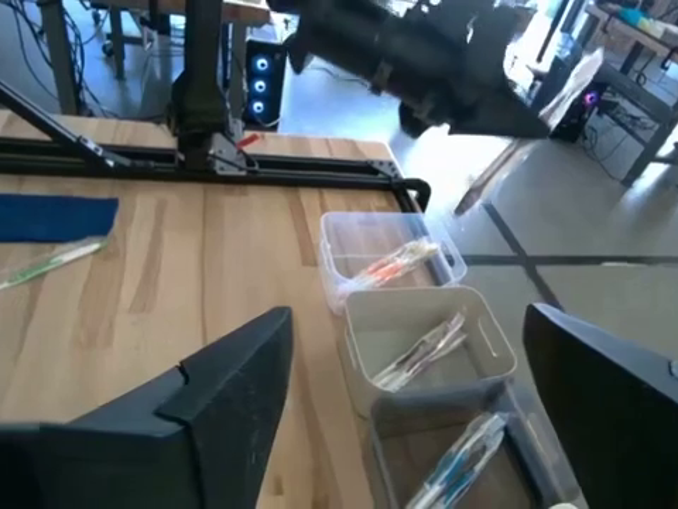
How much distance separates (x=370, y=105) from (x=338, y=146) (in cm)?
240.4

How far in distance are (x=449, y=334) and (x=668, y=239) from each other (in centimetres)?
278.0

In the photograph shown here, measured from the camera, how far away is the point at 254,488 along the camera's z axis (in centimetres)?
8.5

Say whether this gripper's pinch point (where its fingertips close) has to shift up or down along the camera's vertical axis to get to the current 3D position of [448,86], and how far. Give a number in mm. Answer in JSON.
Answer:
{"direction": "up", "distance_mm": 141}

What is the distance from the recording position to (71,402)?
1.619ft

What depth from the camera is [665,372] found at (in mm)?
69

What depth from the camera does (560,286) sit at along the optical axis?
212.5cm

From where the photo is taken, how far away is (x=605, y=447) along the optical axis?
0.075 m

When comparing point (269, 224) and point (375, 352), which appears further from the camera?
point (269, 224)

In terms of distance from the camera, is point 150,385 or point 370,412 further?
point 370,412

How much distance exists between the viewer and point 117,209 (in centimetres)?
71.6

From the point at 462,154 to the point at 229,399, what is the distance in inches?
121.29

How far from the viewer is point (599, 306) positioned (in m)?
2.072

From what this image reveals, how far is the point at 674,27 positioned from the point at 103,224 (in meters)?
3.697

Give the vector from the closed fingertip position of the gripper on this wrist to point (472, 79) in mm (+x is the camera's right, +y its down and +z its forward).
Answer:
(70, -134, 191)

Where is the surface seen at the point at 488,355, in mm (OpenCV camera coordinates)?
(192, 130, 576)

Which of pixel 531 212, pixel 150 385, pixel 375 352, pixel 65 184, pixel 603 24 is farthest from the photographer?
pixel 603 24

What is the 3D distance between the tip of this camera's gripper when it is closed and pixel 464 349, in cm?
53.3

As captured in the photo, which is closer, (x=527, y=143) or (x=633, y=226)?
(x=527, y=143)

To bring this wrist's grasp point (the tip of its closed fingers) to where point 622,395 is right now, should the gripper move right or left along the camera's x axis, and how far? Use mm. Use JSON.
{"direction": "right", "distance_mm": 26}

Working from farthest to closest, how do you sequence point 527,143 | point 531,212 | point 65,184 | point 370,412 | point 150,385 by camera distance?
1. point 531,212
2. point 65,184
3. point 370,412
4. point 527,143
5. point 150,385

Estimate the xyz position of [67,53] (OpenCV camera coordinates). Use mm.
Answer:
(-905, -674, 1591)

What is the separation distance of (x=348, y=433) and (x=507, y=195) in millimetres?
2435

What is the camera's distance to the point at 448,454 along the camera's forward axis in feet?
1.654

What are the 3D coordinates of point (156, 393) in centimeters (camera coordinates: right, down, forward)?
(-2.5, 1.9, 6.6)

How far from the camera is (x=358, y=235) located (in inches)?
28.91

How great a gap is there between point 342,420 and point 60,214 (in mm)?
496
